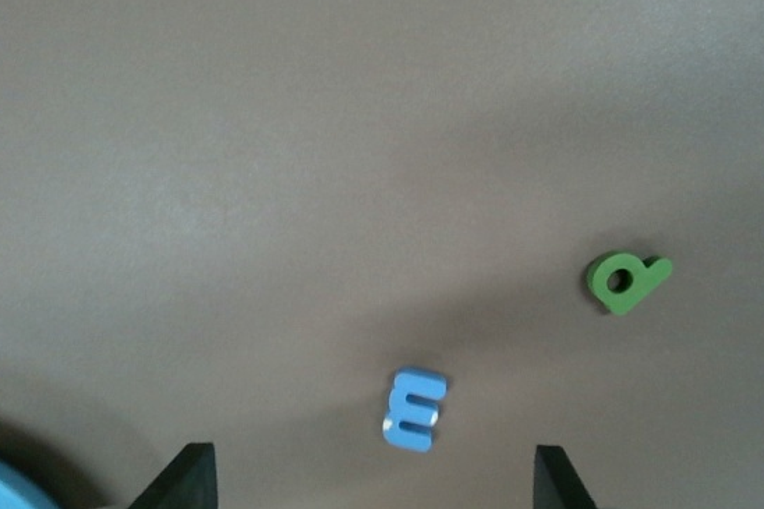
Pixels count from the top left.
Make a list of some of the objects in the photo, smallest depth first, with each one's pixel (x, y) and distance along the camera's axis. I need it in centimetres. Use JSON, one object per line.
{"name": "green plastic letter", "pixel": [619, 282], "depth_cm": 23.9}
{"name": "blue letter m", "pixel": [410, 419], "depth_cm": 24.8}

